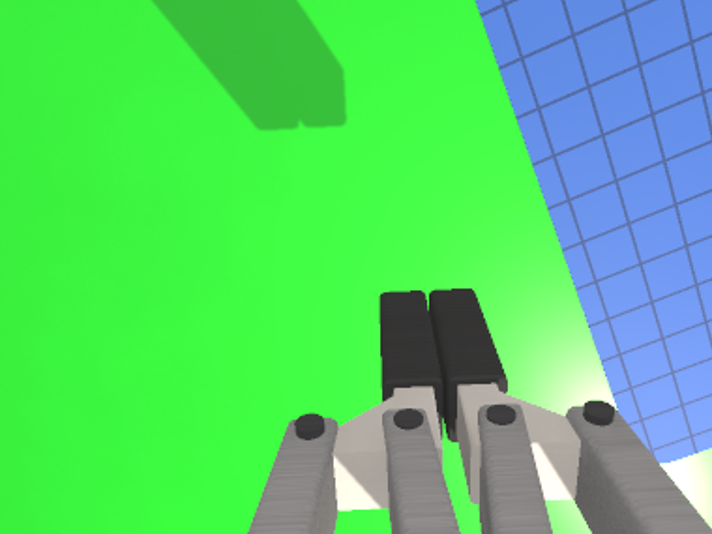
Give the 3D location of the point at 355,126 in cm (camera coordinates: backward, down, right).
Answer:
(-16.2, -3.7, 0.0)

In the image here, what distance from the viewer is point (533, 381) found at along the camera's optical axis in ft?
0.636

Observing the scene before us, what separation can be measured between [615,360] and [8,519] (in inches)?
8.24

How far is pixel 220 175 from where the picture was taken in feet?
0.552

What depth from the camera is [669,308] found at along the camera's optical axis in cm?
18.2

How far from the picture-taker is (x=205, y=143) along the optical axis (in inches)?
6.48

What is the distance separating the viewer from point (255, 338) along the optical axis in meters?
0.188

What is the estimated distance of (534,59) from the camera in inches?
6.08

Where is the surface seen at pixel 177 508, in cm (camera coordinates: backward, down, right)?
(-21.5, 8.3, -6.1)

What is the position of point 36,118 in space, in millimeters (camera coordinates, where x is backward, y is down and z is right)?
(-163, -38, -82)

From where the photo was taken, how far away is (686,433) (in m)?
0.201

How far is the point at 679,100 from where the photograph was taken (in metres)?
0.158

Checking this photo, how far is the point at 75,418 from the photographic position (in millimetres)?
200
